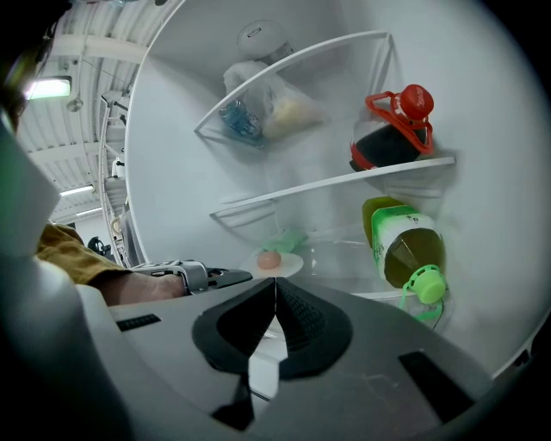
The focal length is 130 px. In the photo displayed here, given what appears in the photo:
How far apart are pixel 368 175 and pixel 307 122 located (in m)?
0.34

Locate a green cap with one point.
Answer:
[427,285]

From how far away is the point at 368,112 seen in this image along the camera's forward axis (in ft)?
0.43

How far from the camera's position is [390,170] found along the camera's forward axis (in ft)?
0.36

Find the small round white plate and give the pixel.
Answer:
[290, 266]

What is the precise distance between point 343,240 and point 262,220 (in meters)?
0.27

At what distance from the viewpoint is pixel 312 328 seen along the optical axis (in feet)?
0.20

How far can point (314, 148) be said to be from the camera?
400mm

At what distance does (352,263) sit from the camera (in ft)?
1.18

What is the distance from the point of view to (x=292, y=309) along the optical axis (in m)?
0.08

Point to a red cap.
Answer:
(417, 101)

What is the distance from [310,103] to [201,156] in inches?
12.95

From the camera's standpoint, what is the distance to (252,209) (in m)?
0.40

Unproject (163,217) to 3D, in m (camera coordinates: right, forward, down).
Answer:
(-0.197, 0.187, -0.002)

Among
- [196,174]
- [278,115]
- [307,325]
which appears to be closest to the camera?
[307,325]

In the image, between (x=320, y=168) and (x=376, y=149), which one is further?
(x=320, y=168)

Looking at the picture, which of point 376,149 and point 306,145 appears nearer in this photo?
point 376,149

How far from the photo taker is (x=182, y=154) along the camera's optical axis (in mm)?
220

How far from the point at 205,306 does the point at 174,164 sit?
267mm

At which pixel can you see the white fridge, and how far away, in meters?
(172, 164), 0.203 meters

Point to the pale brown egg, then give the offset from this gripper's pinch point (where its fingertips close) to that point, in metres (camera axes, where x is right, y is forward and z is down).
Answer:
[269, 257], offset (-0.009, 0.189, 0.039)

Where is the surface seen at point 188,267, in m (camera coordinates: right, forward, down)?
(-0.102, 0.132, 0.058)
